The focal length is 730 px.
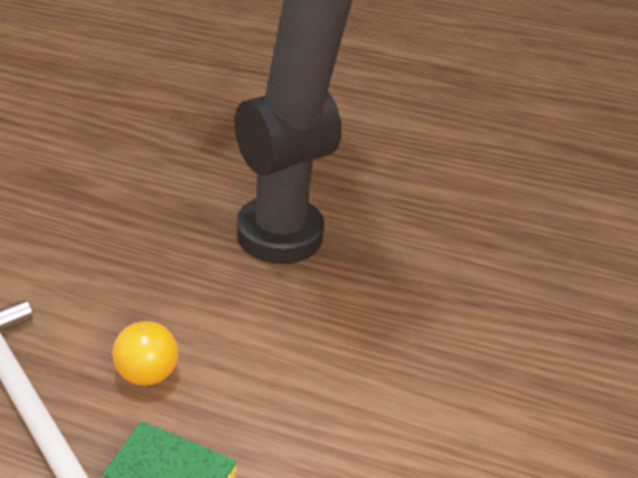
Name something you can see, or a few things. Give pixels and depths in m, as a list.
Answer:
- hammer [25,398]: 0.747 m
- sponge [169,477]: 0.684 m

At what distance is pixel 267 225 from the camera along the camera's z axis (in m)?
0.984

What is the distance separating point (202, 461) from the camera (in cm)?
70.1

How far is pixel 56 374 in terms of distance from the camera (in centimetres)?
80.6

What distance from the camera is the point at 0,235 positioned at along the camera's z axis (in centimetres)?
98.5

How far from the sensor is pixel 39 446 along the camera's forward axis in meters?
0.715

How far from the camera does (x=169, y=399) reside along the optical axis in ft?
2.610
